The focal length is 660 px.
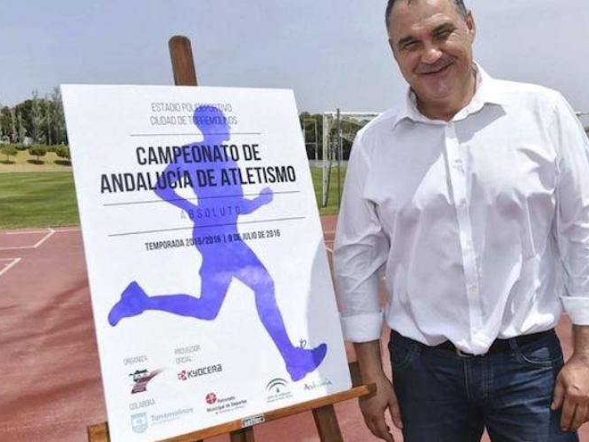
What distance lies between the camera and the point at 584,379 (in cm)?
206

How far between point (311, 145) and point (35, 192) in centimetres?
2827

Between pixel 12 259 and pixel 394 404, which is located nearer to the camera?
pixel 394 404

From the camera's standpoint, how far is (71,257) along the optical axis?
13.0 meters

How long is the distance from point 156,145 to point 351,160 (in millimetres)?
672

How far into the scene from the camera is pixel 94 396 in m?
5.43

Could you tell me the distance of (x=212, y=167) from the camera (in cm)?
237

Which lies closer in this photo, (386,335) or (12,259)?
(386,335)

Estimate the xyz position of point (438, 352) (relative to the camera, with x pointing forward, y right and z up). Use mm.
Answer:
(2169, 478, -435)

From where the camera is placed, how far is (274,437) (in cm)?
445

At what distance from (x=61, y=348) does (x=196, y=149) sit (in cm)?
521

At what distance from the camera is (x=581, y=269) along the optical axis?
2052mm

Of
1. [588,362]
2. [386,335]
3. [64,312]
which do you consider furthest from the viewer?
[64,312]

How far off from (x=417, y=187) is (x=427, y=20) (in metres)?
0.52

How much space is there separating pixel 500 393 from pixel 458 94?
0.97m

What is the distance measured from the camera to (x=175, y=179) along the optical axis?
2.28m

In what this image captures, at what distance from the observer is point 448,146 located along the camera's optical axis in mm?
2091

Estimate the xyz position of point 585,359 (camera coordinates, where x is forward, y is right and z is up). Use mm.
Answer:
(2075, 931, -442)

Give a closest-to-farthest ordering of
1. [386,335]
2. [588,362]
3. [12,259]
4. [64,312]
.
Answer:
[588,362] < [386,335] < [64,312] < [12,259]

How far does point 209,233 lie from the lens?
90.7 inches

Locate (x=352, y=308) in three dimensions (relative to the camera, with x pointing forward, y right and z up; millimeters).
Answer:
(2340, 208, -311)

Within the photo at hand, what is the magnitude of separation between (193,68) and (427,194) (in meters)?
1.05
